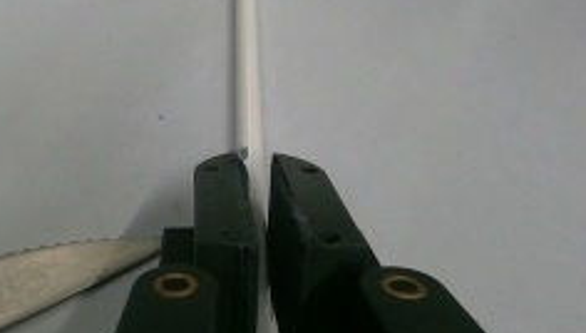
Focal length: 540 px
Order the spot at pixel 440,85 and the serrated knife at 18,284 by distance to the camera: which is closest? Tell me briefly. Should be the serrated knife at 18,284.
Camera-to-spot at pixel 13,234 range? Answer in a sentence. It's roughly 3.8 in from the lens.
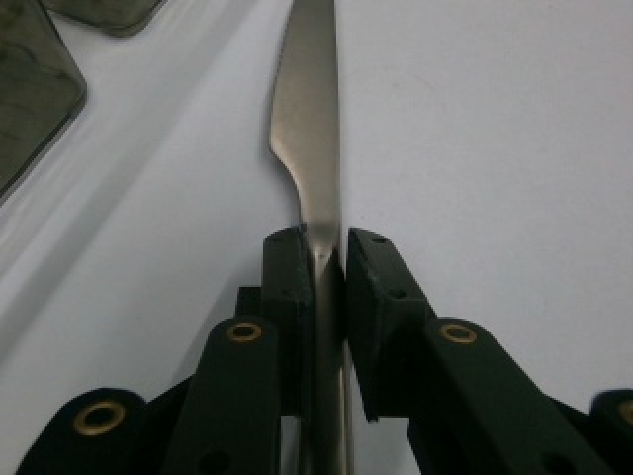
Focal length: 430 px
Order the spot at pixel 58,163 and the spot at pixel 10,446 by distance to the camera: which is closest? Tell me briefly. Should be the spot at pixel 10,446.
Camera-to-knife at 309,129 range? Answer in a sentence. It's roughly 4.5 in from the lens.
